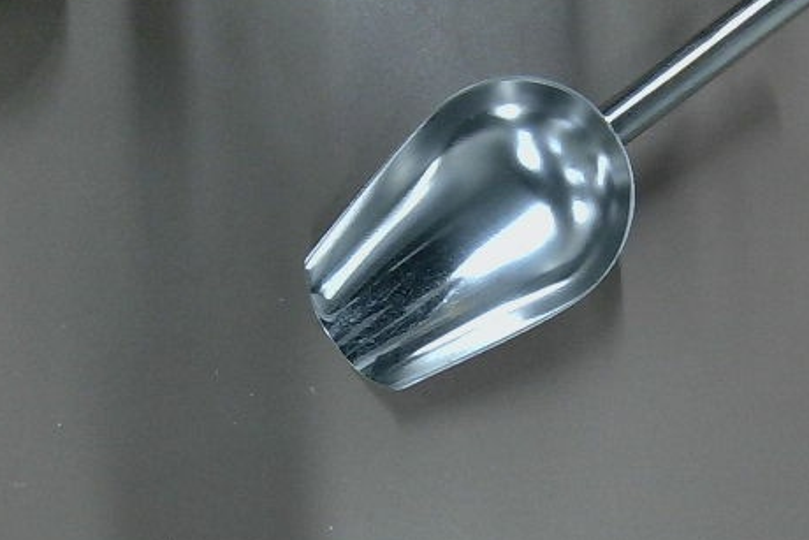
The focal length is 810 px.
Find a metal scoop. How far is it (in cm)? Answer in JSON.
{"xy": [479, 227], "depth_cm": 34.6}
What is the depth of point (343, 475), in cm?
36.9
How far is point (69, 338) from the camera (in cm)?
36.8
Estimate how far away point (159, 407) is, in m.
0.37
